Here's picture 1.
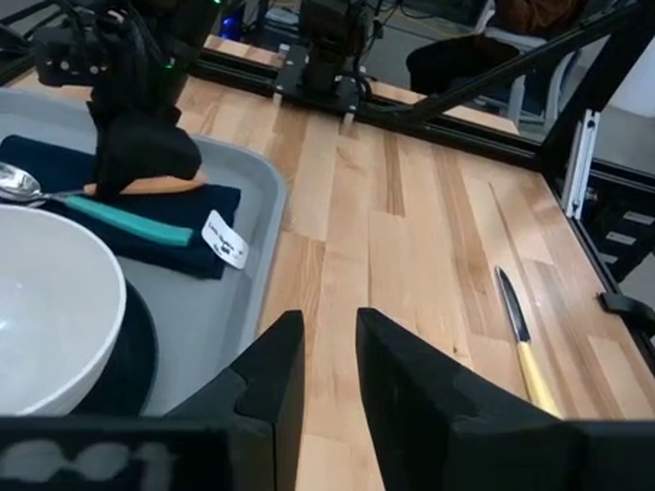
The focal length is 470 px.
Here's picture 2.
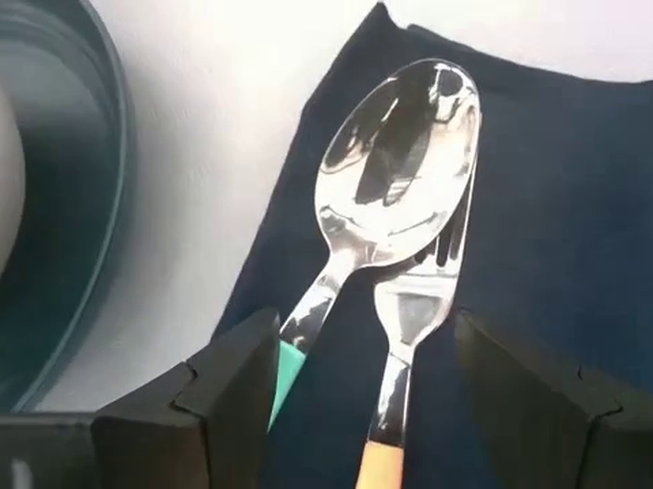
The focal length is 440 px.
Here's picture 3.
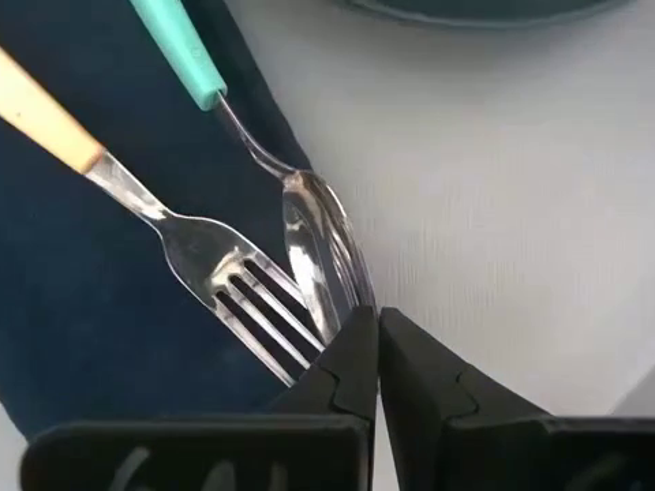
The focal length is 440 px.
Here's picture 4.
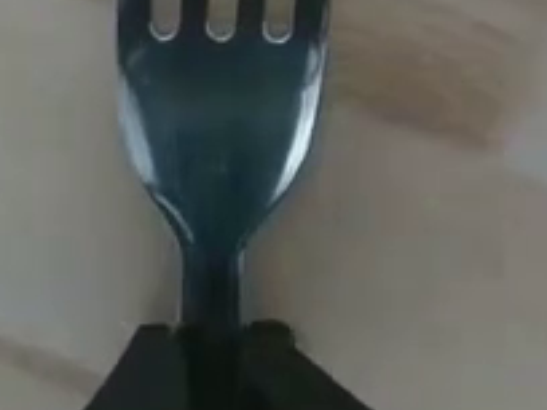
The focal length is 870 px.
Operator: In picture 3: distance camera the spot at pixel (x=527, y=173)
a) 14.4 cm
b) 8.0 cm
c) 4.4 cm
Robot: a
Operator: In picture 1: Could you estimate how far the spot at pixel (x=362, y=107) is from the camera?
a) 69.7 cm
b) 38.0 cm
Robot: a
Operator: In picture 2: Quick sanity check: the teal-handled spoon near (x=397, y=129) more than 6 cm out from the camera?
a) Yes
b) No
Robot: a
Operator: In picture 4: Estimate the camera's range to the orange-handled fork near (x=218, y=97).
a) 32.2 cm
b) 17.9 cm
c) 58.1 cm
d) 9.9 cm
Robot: d
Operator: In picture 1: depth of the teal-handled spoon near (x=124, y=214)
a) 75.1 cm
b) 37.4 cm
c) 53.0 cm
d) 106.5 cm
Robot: b
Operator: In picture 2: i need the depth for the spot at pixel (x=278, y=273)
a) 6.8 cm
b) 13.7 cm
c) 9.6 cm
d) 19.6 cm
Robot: b
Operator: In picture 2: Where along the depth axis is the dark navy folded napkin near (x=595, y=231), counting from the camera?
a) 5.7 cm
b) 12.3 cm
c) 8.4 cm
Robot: b
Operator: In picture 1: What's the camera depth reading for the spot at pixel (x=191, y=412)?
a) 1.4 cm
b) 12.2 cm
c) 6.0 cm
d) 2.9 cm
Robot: c
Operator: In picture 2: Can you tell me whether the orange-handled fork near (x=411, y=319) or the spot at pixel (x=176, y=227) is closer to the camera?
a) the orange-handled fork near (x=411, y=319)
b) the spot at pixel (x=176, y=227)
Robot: a
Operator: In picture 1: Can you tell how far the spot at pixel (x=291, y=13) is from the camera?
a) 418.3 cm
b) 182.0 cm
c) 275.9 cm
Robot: c
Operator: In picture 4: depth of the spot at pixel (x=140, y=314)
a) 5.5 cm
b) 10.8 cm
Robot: b
